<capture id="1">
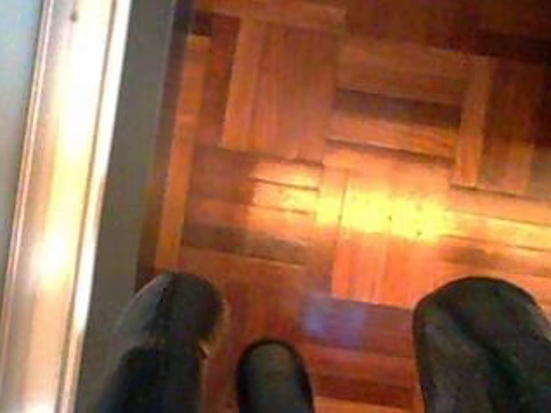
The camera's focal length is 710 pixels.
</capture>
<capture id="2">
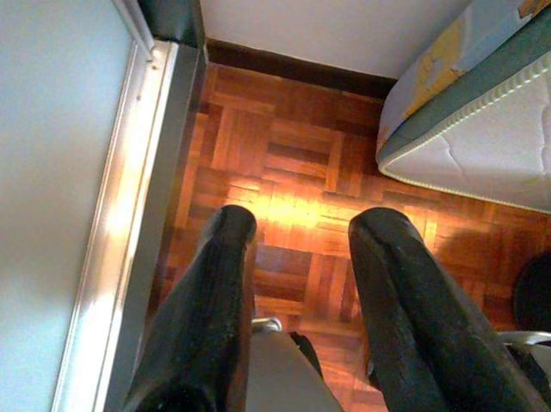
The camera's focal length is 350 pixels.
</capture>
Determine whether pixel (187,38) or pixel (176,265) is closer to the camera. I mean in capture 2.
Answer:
pixel (187,38)
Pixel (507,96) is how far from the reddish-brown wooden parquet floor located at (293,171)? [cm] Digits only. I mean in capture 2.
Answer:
41
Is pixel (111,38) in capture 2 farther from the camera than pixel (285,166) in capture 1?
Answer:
no
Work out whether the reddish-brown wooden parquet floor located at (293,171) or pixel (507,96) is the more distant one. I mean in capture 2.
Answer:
reddish-brown wooden parquet floor located at (293,171)
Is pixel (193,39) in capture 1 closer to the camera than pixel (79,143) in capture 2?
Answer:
no
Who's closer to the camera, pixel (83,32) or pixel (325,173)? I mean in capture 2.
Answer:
pixel (83,32)
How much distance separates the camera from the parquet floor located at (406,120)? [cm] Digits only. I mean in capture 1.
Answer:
68
